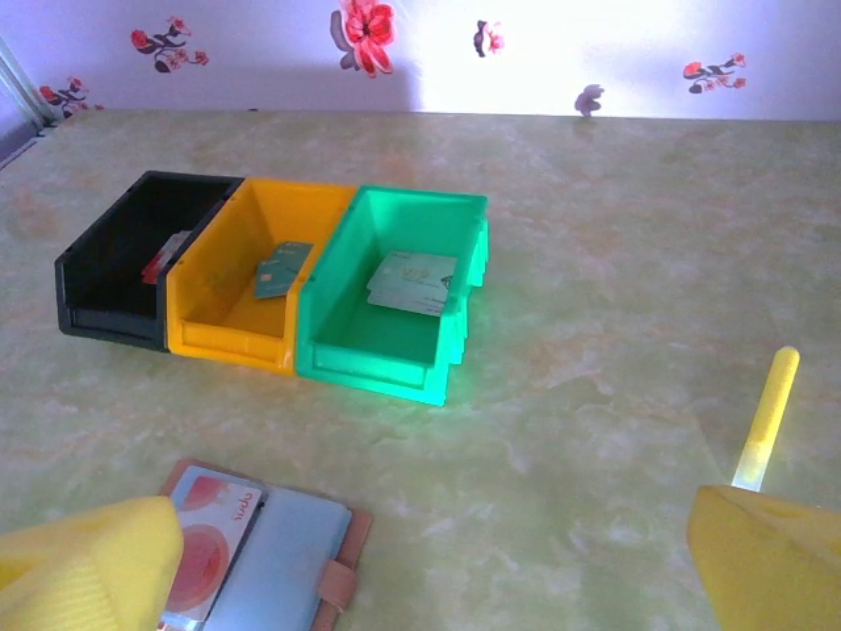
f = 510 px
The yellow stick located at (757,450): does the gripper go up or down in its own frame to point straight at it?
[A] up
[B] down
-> [B] down
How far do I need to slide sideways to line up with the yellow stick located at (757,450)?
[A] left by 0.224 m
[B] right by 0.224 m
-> [B] right by 0.224 m
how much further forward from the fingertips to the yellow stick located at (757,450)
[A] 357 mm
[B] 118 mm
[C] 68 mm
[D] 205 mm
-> [D] 205 mm
